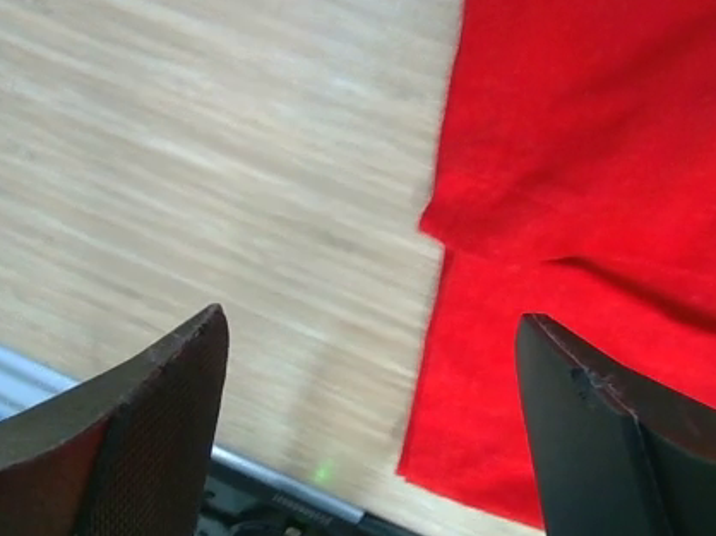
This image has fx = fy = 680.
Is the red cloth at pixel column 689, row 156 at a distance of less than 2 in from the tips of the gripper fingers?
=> No.
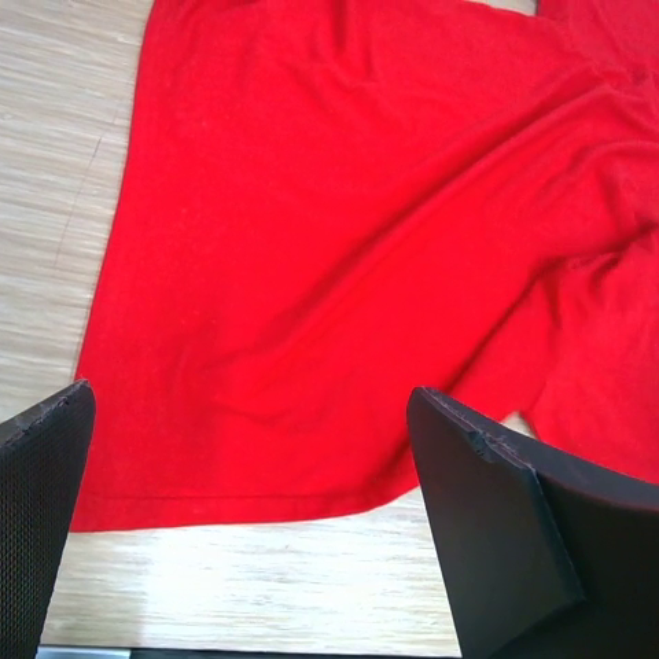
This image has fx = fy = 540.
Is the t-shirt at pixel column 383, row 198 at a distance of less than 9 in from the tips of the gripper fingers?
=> No.
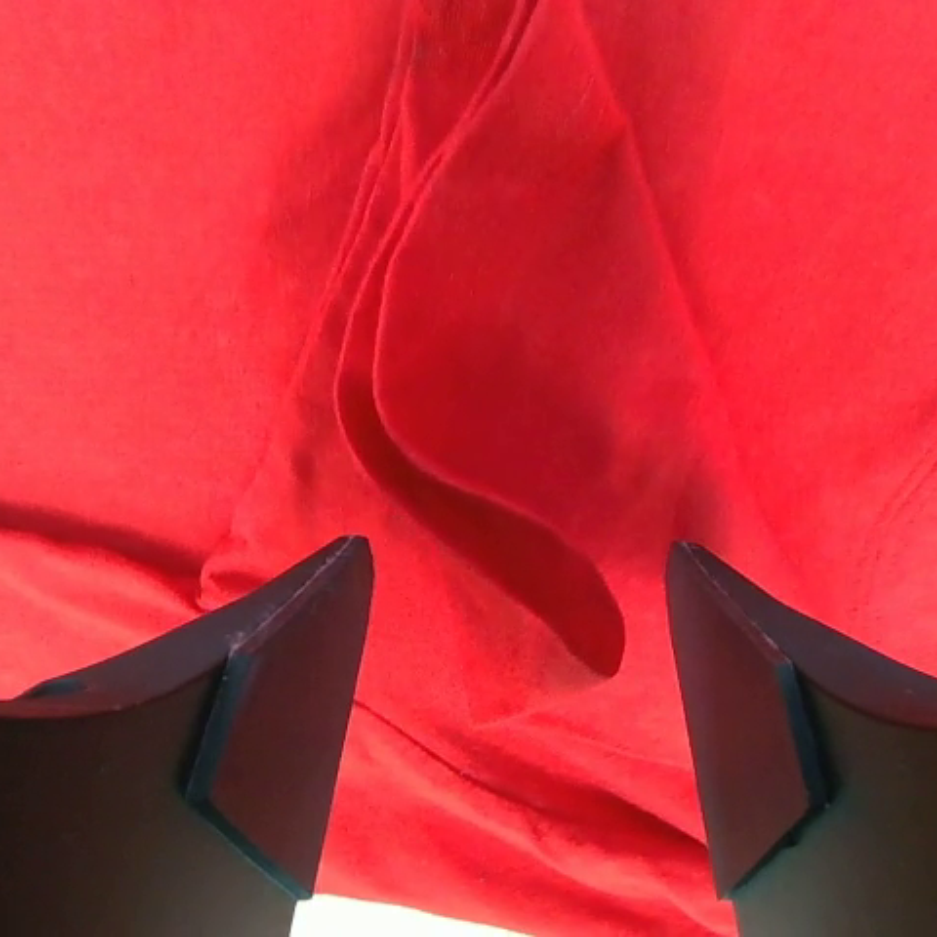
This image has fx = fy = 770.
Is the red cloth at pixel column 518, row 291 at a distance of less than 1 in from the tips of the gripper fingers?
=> No.
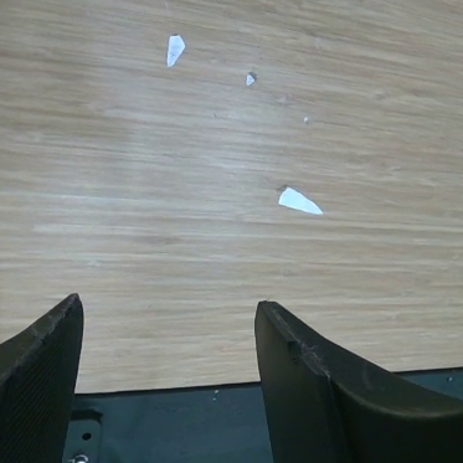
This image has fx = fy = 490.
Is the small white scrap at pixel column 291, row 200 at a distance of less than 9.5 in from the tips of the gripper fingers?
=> Yes.
